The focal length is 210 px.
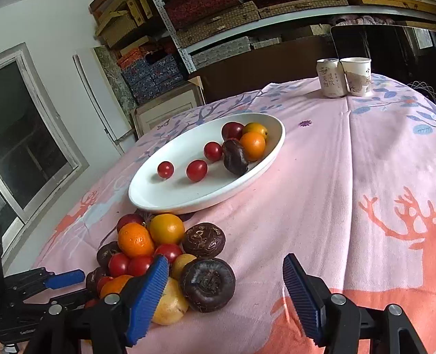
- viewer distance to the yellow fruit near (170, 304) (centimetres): 13.2
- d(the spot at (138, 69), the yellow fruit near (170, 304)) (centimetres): 176.6
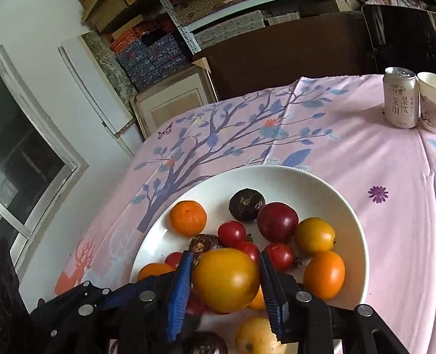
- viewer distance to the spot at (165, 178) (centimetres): 42.3
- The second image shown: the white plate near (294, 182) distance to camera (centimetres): 22.8
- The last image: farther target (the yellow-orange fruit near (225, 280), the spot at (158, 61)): spot at (158, 61)
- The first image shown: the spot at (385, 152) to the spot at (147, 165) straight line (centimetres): 38.3
